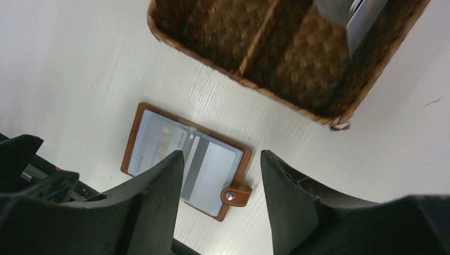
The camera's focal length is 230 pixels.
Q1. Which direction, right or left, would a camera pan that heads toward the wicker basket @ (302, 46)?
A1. right

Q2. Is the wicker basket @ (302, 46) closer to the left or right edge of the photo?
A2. right

